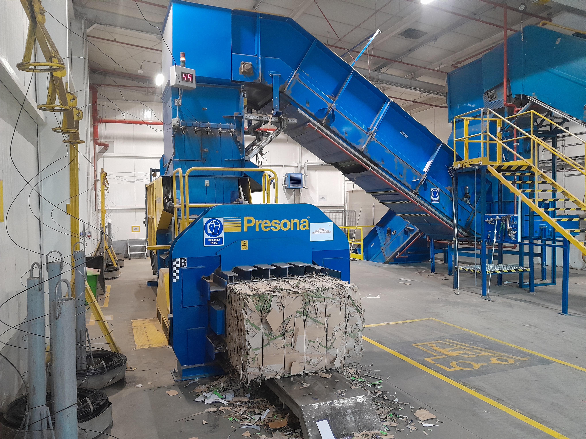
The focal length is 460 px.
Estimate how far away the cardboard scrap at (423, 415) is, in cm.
389.8
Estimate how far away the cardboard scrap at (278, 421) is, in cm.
371.9
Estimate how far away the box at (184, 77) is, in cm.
715.0
